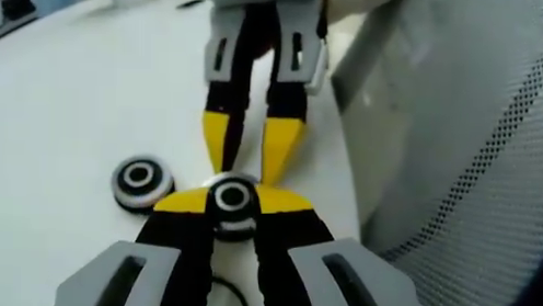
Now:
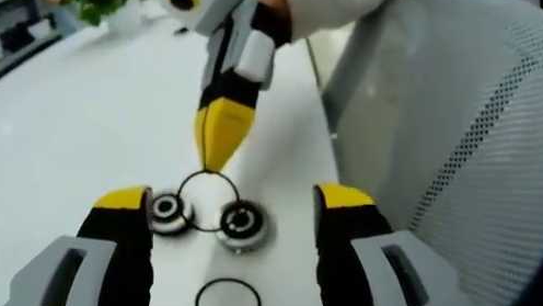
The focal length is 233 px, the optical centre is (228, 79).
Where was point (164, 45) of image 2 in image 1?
[169, 20]
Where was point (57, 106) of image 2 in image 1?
[45, 66]
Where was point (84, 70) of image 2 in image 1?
[79, 35]
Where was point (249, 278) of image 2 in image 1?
[236, 281]
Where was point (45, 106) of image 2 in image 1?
[33, 66]
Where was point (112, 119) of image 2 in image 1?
[98, 79]
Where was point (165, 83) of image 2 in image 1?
[161, 50]
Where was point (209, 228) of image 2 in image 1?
hidden
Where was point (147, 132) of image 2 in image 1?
[133, 94]
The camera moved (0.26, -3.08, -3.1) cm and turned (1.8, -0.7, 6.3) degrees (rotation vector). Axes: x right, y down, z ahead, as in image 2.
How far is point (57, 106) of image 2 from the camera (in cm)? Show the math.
Same point in image 1: (45, 66)
Lens distortion: too large to triangulate
Depth by eye ~ 36.9 cm
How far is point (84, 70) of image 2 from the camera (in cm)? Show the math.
Same point in image 1: (79, 35)
Lens distortion: too large to triangulate
Depth by eye ~ 52.6 cm
